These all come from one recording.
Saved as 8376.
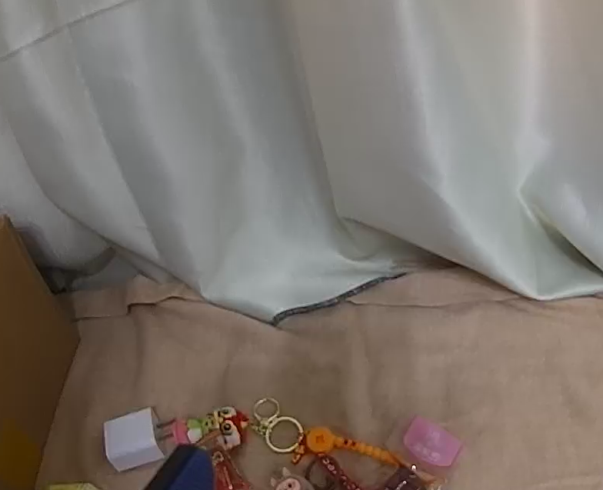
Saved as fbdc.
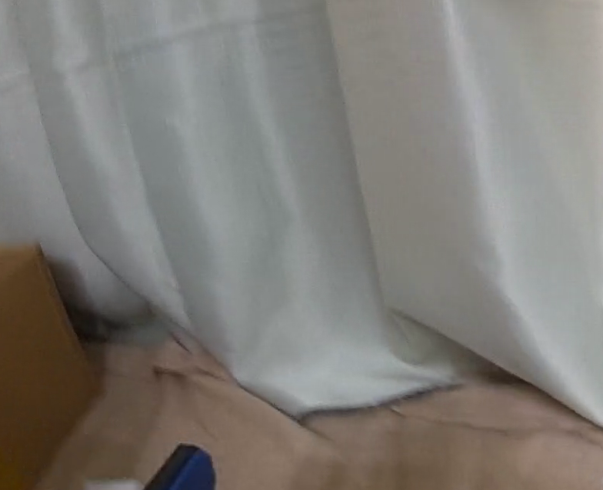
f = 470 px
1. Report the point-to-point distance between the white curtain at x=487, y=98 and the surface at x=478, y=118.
0.012 meters
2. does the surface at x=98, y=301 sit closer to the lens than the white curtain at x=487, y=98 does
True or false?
False
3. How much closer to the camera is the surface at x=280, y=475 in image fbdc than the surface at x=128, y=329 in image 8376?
0.148 meters
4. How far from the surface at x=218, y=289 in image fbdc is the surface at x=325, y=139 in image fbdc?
0.158 meters
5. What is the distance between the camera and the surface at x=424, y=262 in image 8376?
0.431 meters
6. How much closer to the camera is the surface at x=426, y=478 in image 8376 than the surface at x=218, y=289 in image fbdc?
0.131 meters
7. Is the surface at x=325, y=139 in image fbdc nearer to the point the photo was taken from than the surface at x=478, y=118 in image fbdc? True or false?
False
